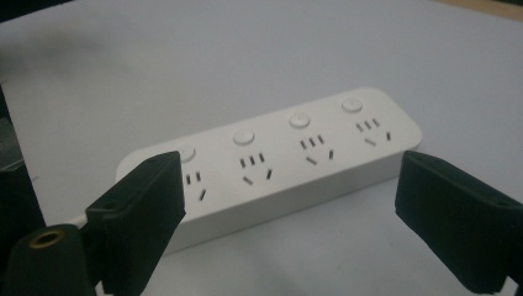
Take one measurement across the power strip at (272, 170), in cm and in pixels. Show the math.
Actual size: about 7.1 cm
Edge pixels: (256, 118), (286, 213)
Size in pixels = sqrt((286 - 256)^2 + (213 - 118)^2) = 100 px
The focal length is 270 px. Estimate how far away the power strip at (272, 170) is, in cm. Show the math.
Distance from the camera = focal length * actual size / size in pixels = 270 * 7.1 / 100 = 19.2 cm
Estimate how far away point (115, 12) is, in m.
0.437
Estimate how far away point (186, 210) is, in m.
0.153
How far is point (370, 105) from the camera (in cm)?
19.8
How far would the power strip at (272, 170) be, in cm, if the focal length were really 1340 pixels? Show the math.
Distance from the camera = focal length * actual size / size in pixels = 1340 * 7.1 / 100 = 95.1 cm
